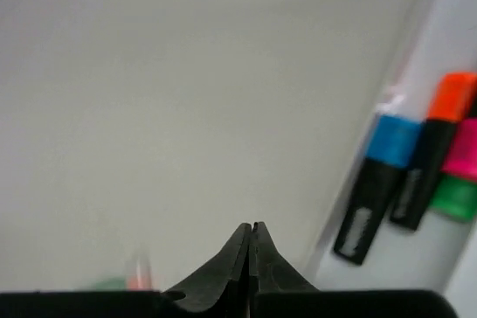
If you guide a person sharing the camera's view toward the green cap seen at (x=459, y=198) by clock directions, with 12 straight ahead, is it closer to 9 o'clock or 3 o'clock?
[A] 9 o'clock [B] 3 o'clock
Answer: [B] 3 o'clock
If the green cap seen at (x=459, y=198) swapped spots with whatever lies at the centre of the frame, would the centre item head left or right?
[A] right [B] left
Answer: [A] right
